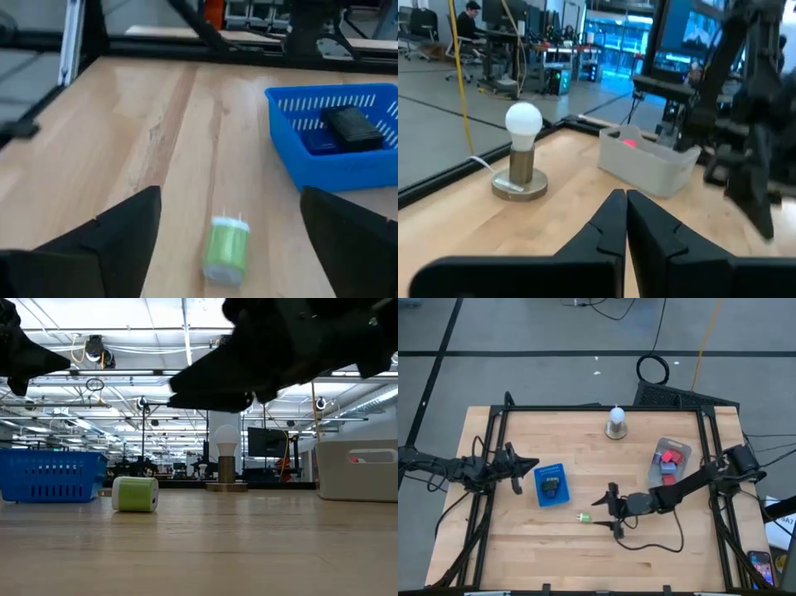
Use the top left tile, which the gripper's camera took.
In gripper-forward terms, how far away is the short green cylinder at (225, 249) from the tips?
About 45 mm

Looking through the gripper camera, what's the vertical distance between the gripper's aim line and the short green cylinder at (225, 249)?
Down: 66 mm

